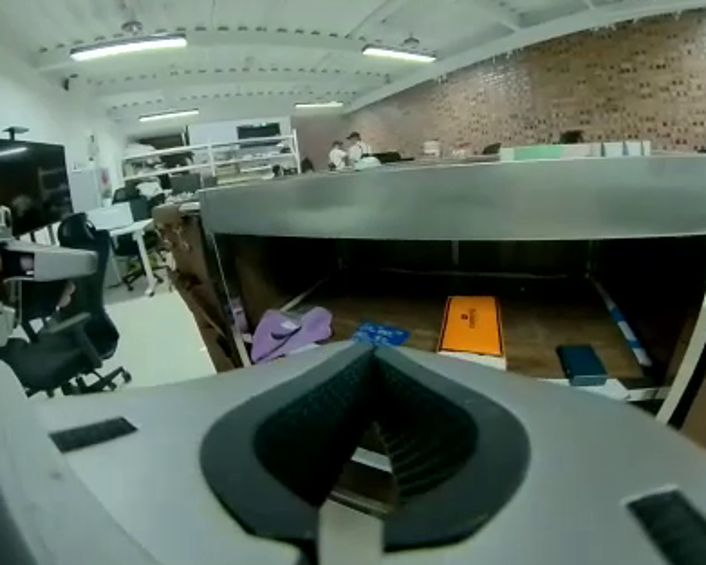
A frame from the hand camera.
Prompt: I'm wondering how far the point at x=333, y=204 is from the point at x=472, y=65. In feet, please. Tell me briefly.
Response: About 13.8 feet, straight-line.

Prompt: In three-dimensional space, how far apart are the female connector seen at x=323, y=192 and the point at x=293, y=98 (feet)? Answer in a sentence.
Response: This photo doesn't show any female connector.

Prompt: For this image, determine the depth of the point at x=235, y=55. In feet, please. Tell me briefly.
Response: 9.1 feet.

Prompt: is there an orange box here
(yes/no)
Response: yes

